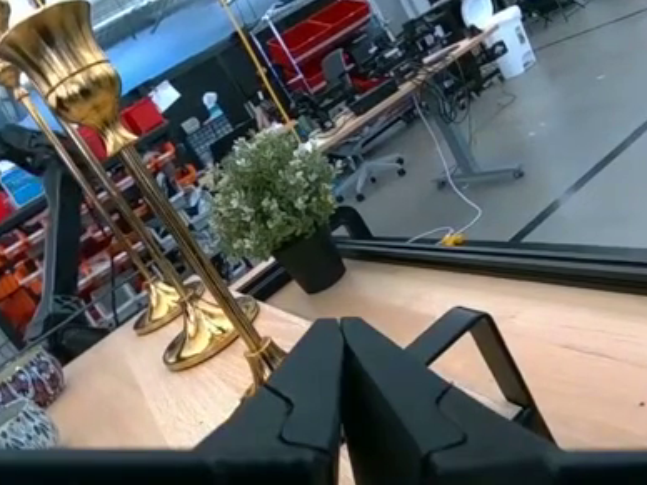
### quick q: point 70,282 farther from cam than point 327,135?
no

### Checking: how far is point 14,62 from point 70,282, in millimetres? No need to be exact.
628 mm

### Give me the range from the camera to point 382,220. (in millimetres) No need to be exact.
3695 mm

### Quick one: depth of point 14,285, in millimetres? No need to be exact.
2432 mm

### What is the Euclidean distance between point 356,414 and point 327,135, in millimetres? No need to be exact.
2795 mm

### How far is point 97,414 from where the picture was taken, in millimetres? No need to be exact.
310 mm

